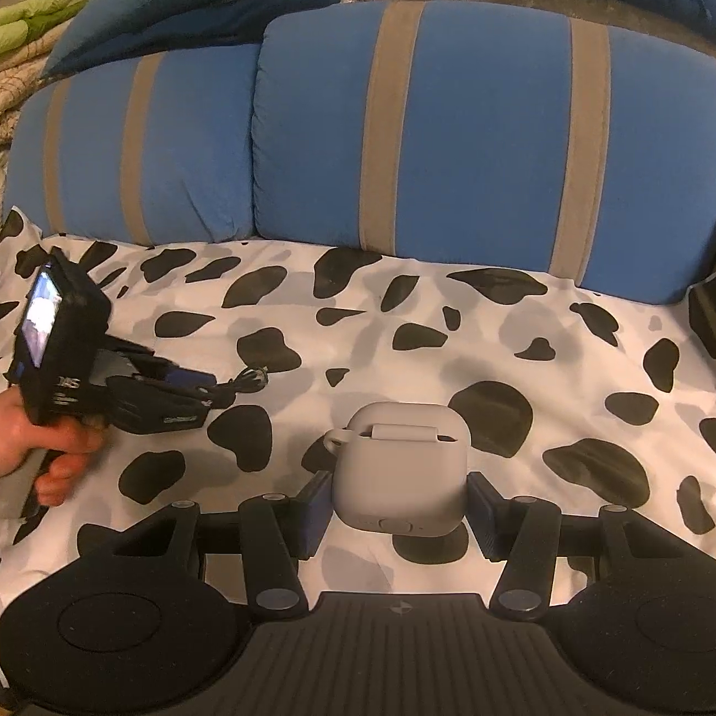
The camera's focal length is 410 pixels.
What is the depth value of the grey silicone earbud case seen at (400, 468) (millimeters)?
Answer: 132 mm
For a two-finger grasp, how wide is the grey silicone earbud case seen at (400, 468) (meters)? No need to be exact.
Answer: 0.04 m
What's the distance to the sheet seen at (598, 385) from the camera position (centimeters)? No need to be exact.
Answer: 32 cm
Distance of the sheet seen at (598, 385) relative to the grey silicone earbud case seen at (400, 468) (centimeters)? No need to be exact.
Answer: 25 cm
